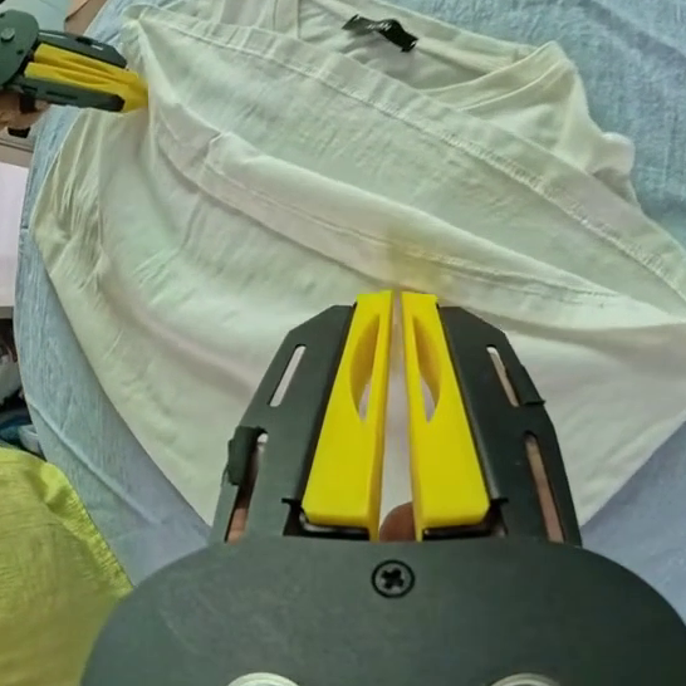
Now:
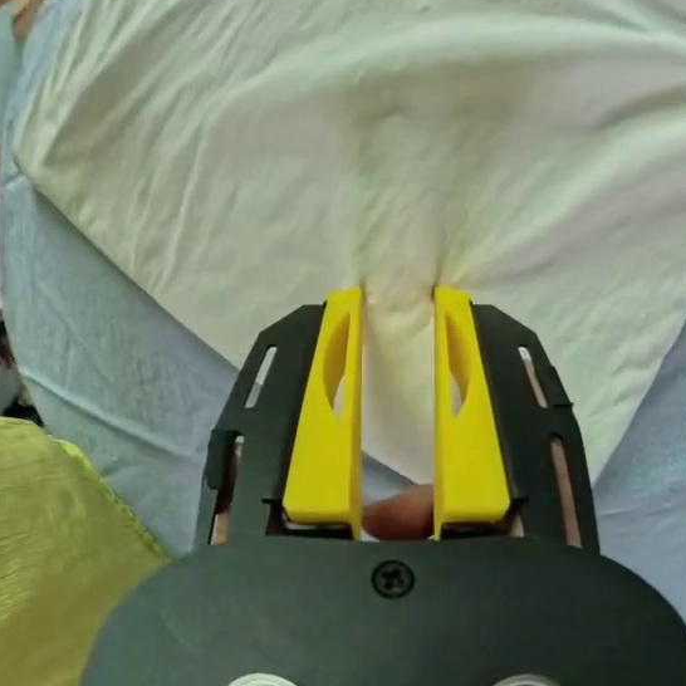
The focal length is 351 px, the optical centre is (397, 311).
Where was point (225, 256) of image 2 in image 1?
[188, 390]
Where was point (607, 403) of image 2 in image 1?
hidden
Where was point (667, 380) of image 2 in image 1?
hidden
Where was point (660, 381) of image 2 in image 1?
hidden
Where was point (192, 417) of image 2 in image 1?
[159, 496]
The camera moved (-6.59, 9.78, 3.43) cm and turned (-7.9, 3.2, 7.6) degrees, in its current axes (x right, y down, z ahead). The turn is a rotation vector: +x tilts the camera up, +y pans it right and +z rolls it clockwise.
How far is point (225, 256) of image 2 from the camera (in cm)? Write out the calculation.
Match in image 1: (188, 390)
Lens distortion: too large to triangulate
Estimated depth: about 24.1 cm
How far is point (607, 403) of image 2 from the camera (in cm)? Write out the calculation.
Match in image 1: hidden, so can't triangulate
Estimated depth: about 19.1 cm
